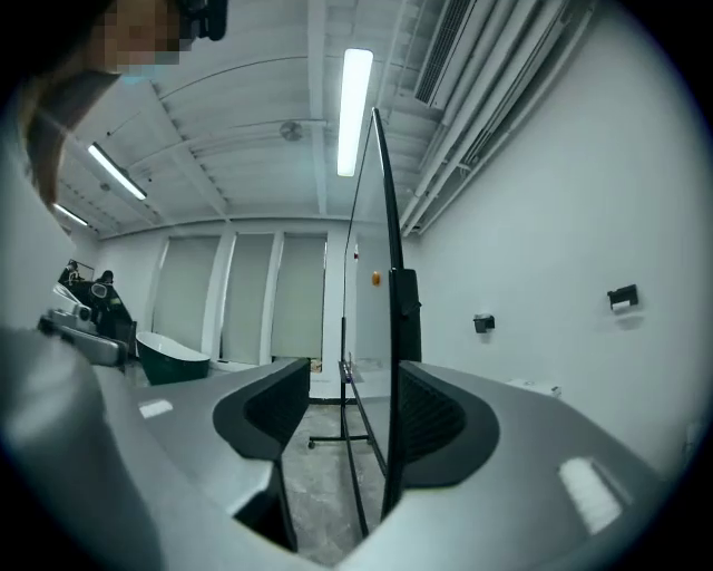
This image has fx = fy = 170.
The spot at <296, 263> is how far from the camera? 96.2 inches
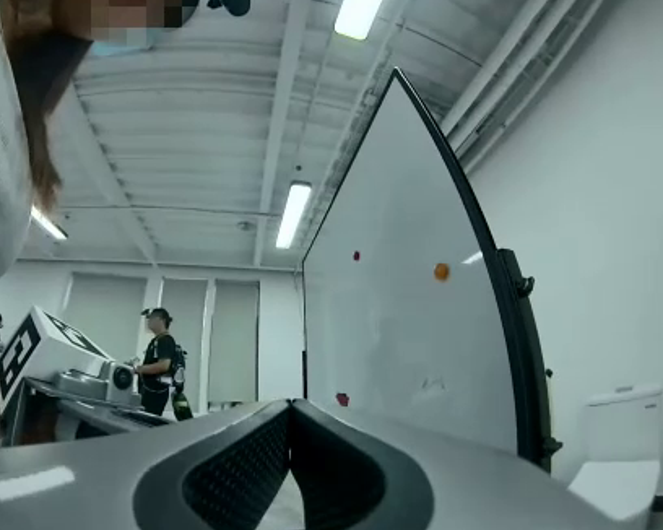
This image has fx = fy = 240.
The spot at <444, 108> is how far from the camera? 65.7 inches
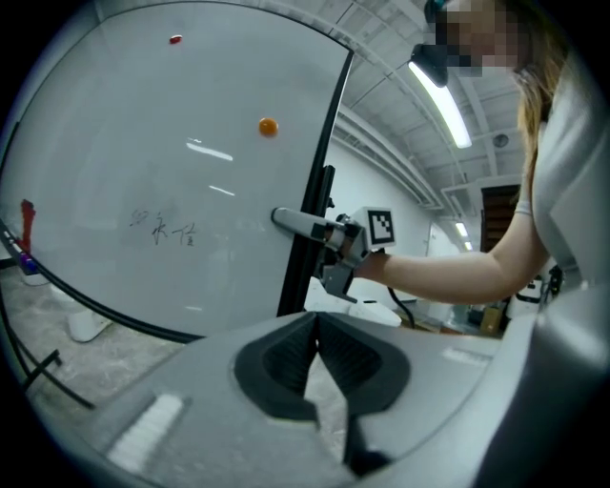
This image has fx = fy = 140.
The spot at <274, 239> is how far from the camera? 8.4 inches
